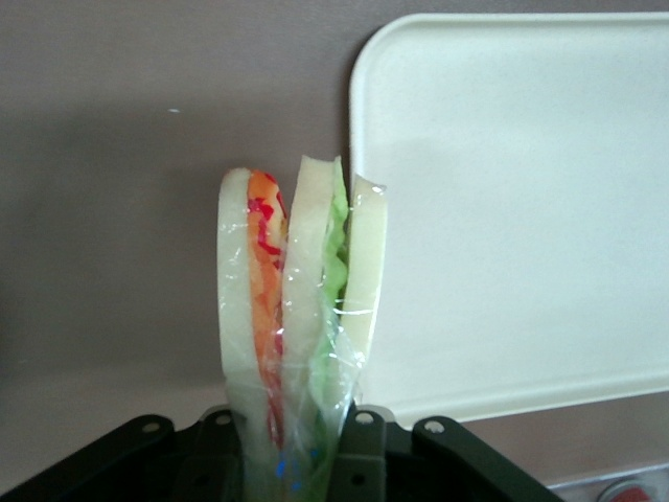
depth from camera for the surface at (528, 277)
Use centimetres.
27.3 centimetres.
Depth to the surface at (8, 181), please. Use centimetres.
19.9 centimetres.
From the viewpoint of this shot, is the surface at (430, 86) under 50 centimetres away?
Yes.
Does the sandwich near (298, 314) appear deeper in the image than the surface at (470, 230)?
No.
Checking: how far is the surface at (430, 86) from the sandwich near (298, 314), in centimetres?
15.4 centimetres.
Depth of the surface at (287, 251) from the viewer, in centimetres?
12.0 centimetres.
